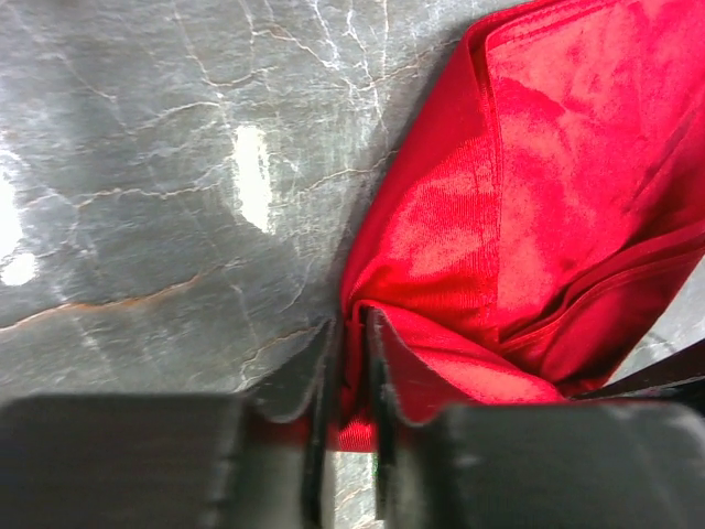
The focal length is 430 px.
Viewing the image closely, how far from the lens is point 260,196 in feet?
0.407

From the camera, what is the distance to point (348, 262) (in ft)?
0.481

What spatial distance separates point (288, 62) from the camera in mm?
115

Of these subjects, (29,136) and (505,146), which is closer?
(29,136)

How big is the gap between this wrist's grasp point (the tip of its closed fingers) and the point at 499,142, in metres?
0.084

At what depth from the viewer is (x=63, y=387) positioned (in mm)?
113

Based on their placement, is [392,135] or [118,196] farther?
[392,135]

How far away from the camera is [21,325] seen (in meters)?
0.104

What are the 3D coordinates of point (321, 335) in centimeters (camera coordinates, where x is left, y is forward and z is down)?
(1.0, 11.6, 1.9)

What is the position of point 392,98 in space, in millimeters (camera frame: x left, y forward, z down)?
(-11, 135, -53)

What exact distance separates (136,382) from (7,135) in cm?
7.0

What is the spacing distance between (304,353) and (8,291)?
71 mm

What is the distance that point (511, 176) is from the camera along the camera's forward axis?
172mm

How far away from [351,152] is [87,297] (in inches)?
3.29

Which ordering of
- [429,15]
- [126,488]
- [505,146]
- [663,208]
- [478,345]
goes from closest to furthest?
[126,488] < [429,15] < [505,146] < [478,345] < [663,208]

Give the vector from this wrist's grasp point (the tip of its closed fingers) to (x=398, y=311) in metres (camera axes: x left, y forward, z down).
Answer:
(-0.016, 0.011, -0.002)

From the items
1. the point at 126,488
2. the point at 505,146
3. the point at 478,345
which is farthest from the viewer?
the point at 478,345

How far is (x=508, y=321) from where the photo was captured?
0.205 m

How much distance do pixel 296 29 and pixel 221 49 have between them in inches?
0.83

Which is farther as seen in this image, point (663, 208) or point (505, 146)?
point (663, 208)

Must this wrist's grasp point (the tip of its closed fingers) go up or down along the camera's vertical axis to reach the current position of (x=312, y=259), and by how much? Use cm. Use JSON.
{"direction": "up", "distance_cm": 2.1}

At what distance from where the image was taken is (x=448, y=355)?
16.9 cm

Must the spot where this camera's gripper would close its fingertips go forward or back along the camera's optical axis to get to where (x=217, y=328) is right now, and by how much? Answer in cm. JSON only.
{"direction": "back", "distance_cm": 1.8}

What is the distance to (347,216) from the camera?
5.56 inches

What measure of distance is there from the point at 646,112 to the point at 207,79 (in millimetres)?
201

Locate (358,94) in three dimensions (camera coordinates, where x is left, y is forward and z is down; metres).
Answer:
(0.000, 0.129, -0.051)

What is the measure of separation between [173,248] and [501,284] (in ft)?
0.453
